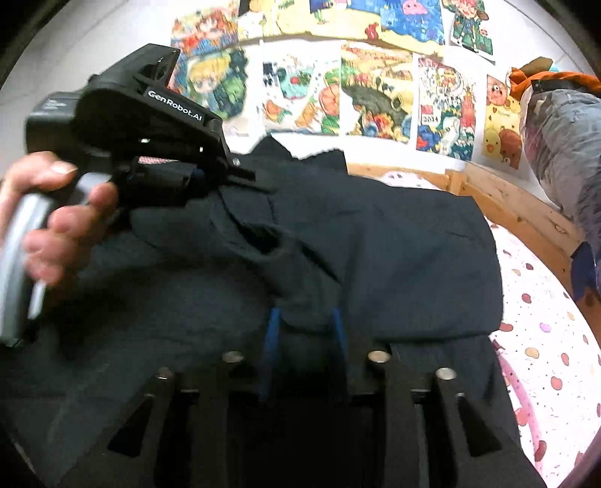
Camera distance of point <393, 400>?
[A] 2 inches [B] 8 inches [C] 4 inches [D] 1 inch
[A] 2 inches

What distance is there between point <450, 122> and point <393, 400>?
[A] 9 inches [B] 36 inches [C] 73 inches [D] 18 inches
[B] 36 inches

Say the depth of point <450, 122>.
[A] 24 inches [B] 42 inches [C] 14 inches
[A] 24 inches

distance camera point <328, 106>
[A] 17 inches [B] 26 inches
[B] 26 inches

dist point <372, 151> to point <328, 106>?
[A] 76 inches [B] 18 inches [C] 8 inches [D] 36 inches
[C] 8 inches

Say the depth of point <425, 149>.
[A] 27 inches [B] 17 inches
[A] 27 inches

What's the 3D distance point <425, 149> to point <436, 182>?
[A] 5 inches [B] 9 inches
[A] 5 inches

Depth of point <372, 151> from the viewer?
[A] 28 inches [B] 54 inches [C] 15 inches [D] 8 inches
[A] 28 inches

